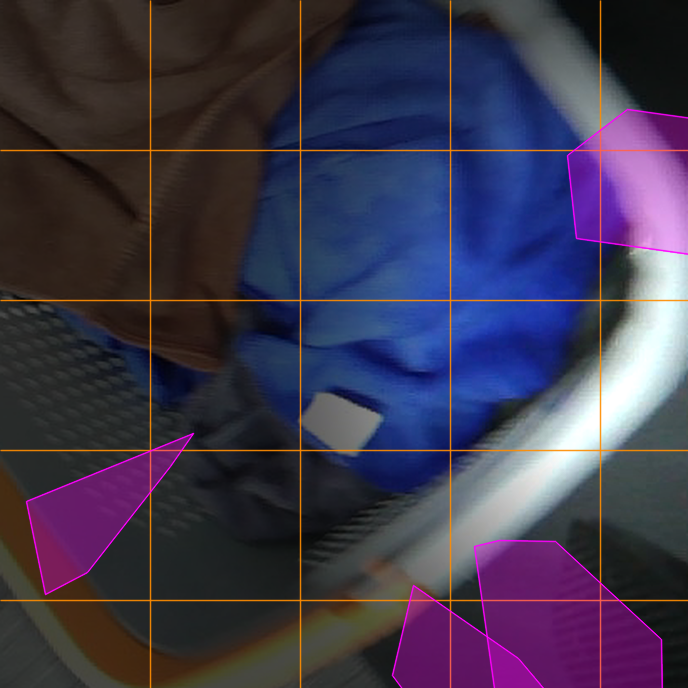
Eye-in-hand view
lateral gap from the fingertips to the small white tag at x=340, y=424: right 5.2 cm
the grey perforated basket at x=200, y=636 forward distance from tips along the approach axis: 15.5 cm
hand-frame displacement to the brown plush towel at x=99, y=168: left 5.6 cm / up 2.1 cm / forward 29.8 cm
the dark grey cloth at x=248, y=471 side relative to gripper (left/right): right
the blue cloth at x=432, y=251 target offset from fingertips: right 8.1 cm / up 0.1 cm / forward 20.8 cm
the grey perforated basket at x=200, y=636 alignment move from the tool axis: left 0.8 cm / down 13.5 cm
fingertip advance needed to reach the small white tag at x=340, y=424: 22.5 cm
